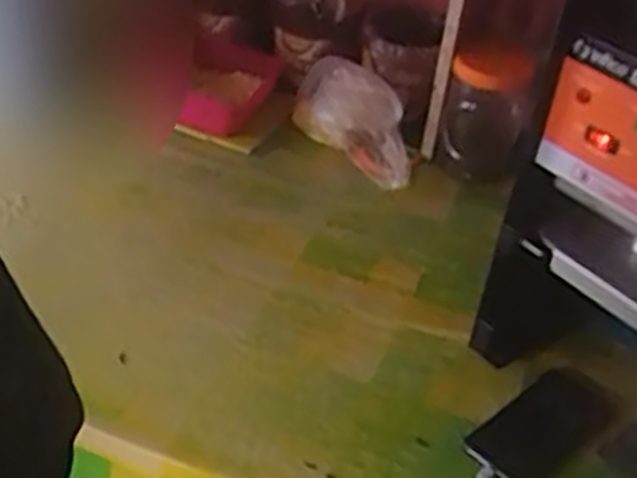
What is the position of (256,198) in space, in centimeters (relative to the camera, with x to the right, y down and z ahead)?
(-7.9, -5.2, 112.0)

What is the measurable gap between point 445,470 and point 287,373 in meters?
0.17

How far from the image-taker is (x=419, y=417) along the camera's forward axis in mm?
826

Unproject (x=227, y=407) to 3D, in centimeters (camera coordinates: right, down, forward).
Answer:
(-8.3, 15.5, 81.3)

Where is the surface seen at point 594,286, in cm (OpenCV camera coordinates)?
(23.7, 4.1, 76.5)

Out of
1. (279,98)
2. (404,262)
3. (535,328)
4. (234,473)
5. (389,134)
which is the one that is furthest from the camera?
(279,98)

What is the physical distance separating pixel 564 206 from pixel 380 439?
27.7 cm

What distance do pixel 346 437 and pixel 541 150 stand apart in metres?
0.31

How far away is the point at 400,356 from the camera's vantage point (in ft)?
2.92

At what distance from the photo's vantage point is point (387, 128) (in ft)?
3.69

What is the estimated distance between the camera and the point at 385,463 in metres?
0.78

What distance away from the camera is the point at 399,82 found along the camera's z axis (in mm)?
1190

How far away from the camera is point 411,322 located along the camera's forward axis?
36.84 inches

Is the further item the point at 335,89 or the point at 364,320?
the point at 335,89

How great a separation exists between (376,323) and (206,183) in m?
0.35

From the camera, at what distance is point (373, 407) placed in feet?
2.72

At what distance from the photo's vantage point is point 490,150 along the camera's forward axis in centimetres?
113.4

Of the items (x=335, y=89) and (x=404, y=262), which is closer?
(x=404, y=262)

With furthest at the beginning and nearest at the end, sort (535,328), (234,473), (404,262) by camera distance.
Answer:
(404,262)
(535,328)
(234,473)

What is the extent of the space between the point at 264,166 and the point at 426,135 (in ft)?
0.73

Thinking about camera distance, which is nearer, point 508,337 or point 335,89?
point 508,337

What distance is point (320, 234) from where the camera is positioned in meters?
1.05

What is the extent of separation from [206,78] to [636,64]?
0.78m
